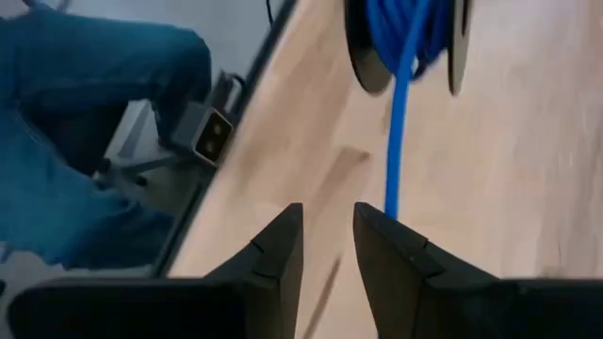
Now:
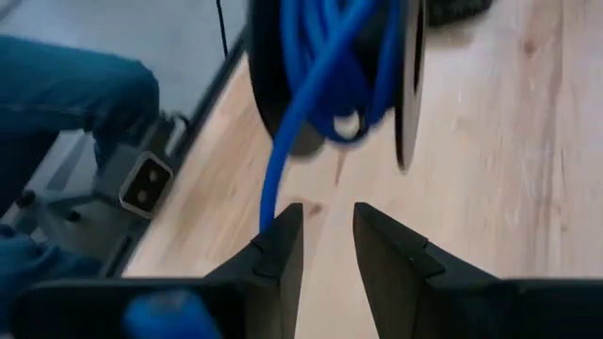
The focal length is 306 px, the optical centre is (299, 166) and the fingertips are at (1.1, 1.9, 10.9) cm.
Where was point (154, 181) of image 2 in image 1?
[218, 134]
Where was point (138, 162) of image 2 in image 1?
[206, 116]
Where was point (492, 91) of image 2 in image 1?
[555, 35]
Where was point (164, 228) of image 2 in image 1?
[227, 177]
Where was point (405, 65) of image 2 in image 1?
[456, 2]
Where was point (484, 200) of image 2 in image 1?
[535, 143]
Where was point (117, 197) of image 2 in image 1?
[190, 146]
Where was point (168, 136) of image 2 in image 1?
[227, 94]
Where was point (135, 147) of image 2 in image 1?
[201, 103]
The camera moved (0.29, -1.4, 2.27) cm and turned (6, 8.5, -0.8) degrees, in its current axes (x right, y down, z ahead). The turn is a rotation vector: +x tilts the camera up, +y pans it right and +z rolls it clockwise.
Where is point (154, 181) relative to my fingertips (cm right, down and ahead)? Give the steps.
Same point in image 1: (218, 134)
Lens distortion: small
Without the rotation = (218, 134) rotated by (-6, -8.5, 0.8) degrees = (168, 164)
Disparity in y = 164 - 181 = -17 px
Pixels from centre = 164 - 166 = -2 px
Depth = (focal length * move down - pixels from centre * move ahead) / disparity = (306 * (-1.4) - (-2) * 2.27) / (-17) = (-428.4 - (-4.54)) / (-17) = -423.86 / (-17) = 24.9 cm
Right of the camera ≈ -12.0 cm
Down from the camera ≈ 1.2 cm
Offset = (right, down, depth) - fingertips = (-12.0, 1.2, 24.9) - (1.1, 1.9, 10.9) = (-13.1, -0.7, 14.0) cm
Would the fingertips close on that exact spot? no
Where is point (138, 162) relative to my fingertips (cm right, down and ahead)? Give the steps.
Same point in image 1: (206, 116)
Lens distortion: small
Without the rotation = (206, 116) rotated by (-6, -8.5, 0.8) degrees = (156, 145)
Disparity in x = 156 - 138 = 18 px
Pixels from centre = 156 - 299 = -143 px
Depth = (focal length * move right - pixels from centre * move ahead) / disparity = (306 * 0.29 - (-143) * 2.27) / 18 = (88.74 - (-324.61)) / 18 = 413.35 / 18 = 23.0 cm
Right of the camera = (x - centre x) * depth / focal length = (138 - 299) * 23.0 / 306 = -12.1 cm
Down from the camera = (y - centre y) * depth / focal length = (162 - 166) * 23.0 / 306 = -0.3 cm
Offset = (right, down, depth) - fingertips = (-12.1, -0.3, 23.0) - (1.1, 1.9, 10.9) = (-13.2, -2.2, 12.1) cm
Would the fingertips close on that exact spot? no
